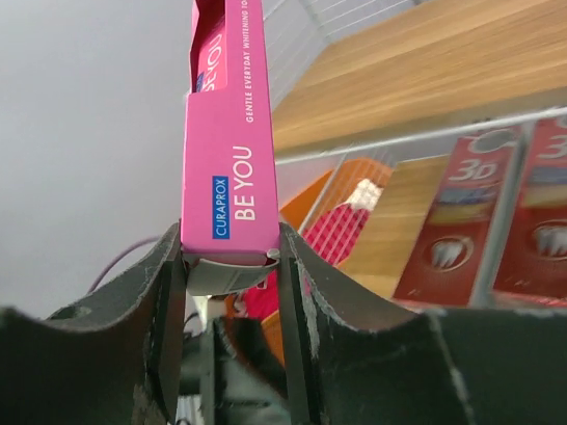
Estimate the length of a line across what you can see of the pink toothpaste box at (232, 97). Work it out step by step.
Physical size ≈ 3.1 cm
Endpoints: (186, 97), (269, 97)
Apparent size = 269 - 186 = 83 px
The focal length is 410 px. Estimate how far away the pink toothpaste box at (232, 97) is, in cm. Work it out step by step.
Depth = focal length × physical size / apparent size = 410 × 3.1 / 83 = 15.3 cm
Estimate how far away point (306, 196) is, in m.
0.792
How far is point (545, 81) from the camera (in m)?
0.180
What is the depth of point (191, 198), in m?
0.131
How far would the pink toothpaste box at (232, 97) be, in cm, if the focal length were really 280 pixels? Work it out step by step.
Depth = focal length × physical size / apparent size = 280 × 3.1 / 83 = 10.5 cm
